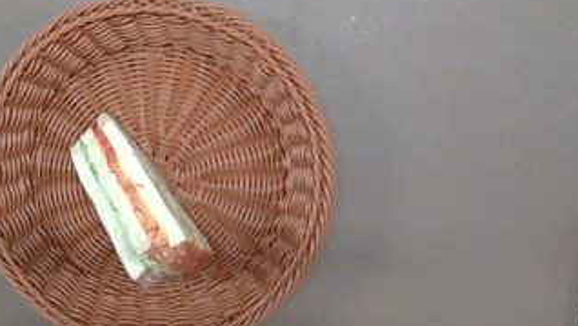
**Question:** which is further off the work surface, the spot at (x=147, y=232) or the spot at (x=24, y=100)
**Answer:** spot at (x=147, y=232)

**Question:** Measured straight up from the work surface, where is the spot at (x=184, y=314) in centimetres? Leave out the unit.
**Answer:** 3.0

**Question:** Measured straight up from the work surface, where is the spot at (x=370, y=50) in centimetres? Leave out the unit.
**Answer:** 0.0

